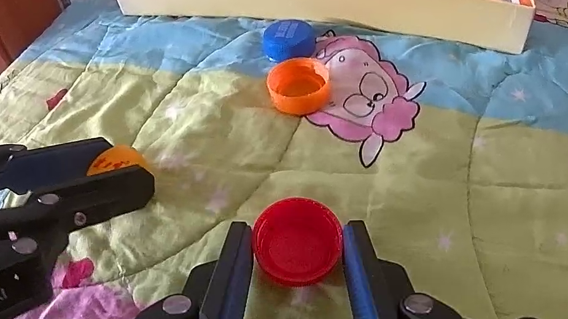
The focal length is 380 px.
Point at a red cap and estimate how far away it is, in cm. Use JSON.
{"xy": [296, 248], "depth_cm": 12.4}
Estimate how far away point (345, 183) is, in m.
0.15
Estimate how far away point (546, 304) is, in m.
0.11
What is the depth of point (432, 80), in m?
0.19
